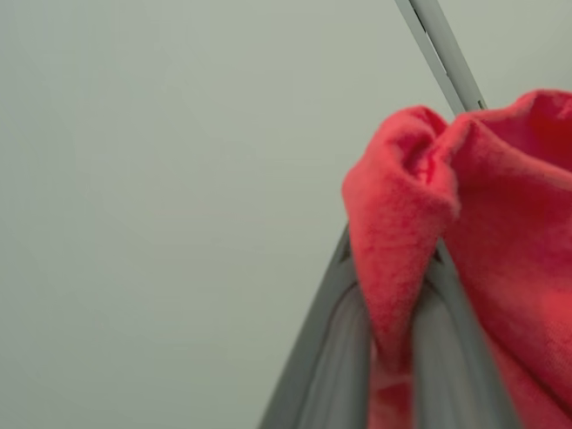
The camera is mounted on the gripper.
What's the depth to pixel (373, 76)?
61.9 centimetres.
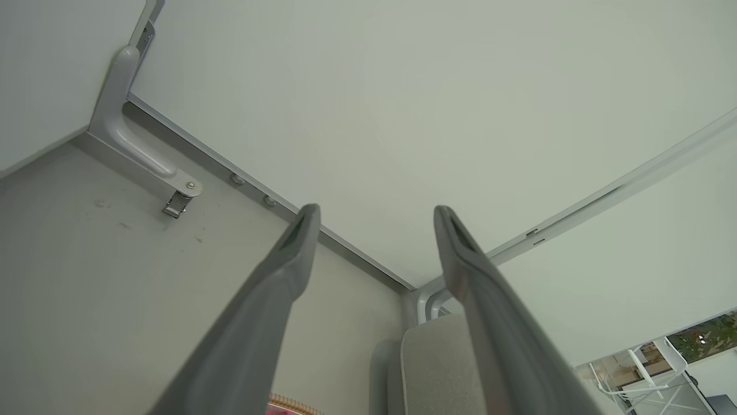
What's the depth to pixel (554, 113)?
58.9 centimetres.
